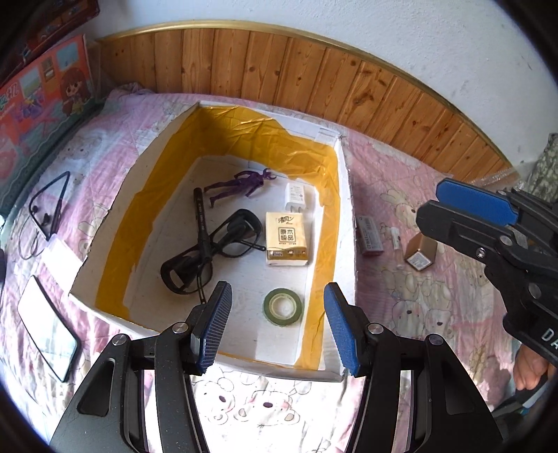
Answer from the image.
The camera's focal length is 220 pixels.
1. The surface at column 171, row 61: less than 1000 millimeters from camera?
yes
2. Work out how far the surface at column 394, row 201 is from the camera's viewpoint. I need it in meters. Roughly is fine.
0.41 meters
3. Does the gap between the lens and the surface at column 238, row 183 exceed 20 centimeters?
yes
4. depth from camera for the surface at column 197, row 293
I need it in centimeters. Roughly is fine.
24 centimeters
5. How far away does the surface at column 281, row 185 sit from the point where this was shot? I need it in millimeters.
363 millimeters
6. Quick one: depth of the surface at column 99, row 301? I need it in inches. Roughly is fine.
6 inches
